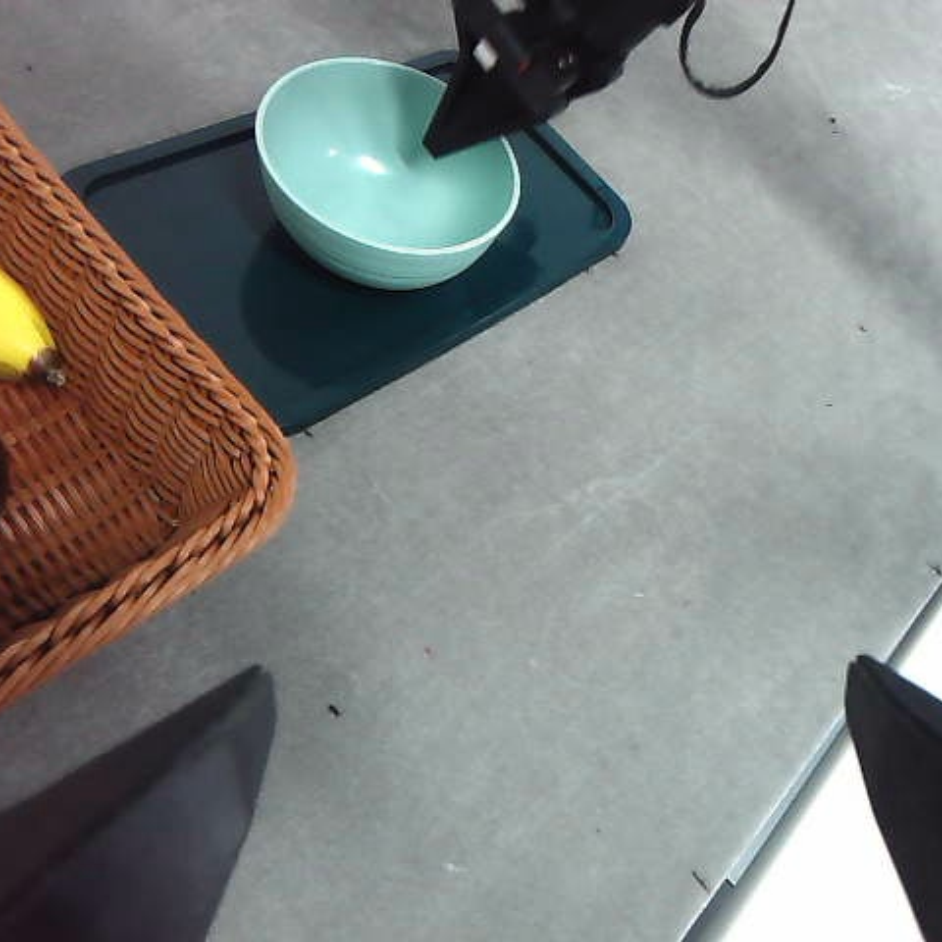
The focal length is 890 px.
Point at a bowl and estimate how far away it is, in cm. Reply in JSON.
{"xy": [385, 214], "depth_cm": 46.5}
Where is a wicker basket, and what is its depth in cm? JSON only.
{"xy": [150, 471], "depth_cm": 34.6}
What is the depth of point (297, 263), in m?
0.434
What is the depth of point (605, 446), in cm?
44.7
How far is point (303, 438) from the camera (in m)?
0.392
